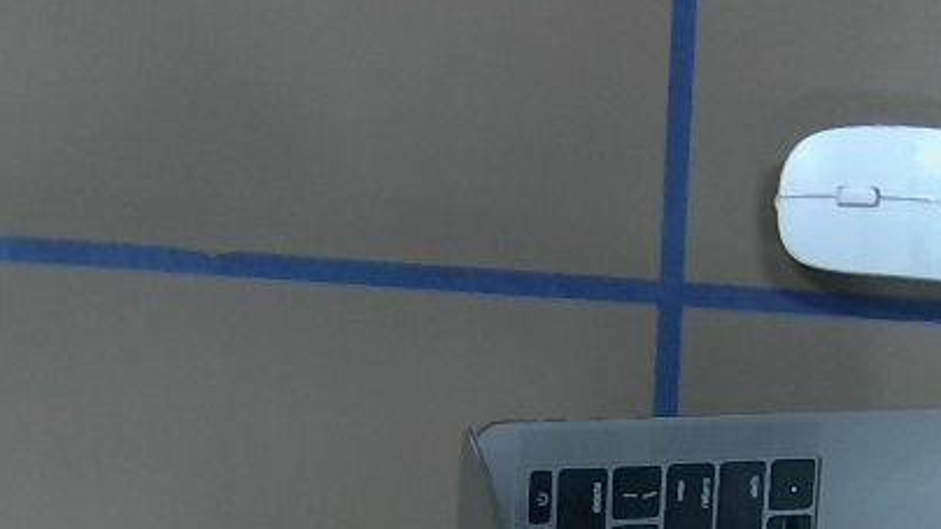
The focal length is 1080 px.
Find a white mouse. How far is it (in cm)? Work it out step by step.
Pixel: (897, 201)
Edge pixels: (912, 276), (924, 130)
Apparent size = √((924 - 912)² + (276 - 130)²) = 146 px
Physical size ≈ 5.6 cm
Depth = focal length × physical size / apparent size = 1080 × 5.6 / 146 = 41.4 cm
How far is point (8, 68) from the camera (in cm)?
41.3
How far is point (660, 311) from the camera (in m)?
0.433
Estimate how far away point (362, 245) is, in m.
0.426
